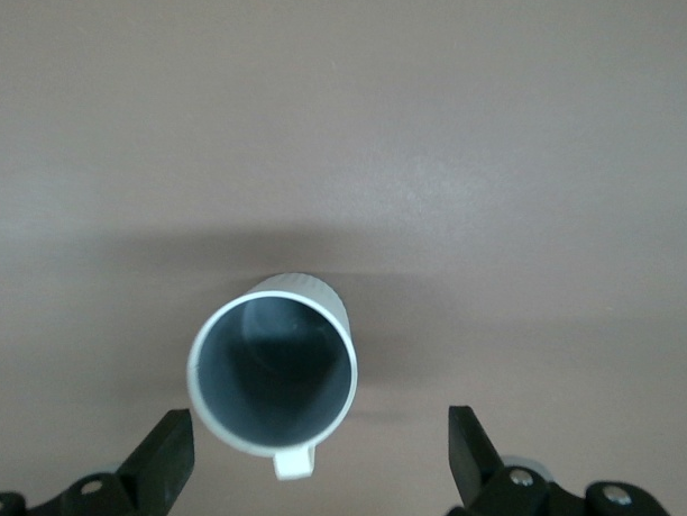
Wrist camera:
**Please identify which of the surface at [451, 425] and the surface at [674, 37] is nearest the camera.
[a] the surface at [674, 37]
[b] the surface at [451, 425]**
[b] the surface at [451, 425]

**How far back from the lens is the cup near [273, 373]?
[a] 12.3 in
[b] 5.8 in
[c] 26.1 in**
[a] 12.3 in

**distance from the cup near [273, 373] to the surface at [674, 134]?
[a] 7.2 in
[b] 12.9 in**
[b] 12.9 in

